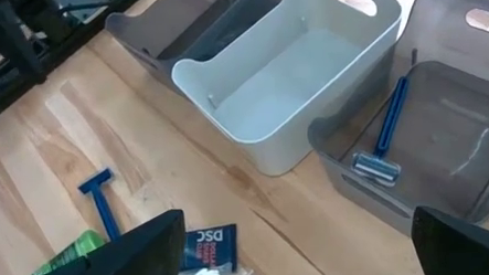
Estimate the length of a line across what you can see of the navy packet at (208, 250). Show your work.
Actual size ≈ 3.6 cm
Opposite edges: (208, 229), (208, 267)
Size in pixels = 267 − 229 = 38 px
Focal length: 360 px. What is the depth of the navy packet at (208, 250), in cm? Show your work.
Distance = focal length × actual size ÷ size in pixels = 360 × 3.6 ÷ 38 = 34.1 cm
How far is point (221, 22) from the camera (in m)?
0.366
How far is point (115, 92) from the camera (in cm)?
47.6
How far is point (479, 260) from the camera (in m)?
0.083
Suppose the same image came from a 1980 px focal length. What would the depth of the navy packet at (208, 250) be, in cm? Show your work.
Distance = focal length × actual size ÷ size in pixels = 1980 × 3.6 ÷ 38 = 187.6 cm
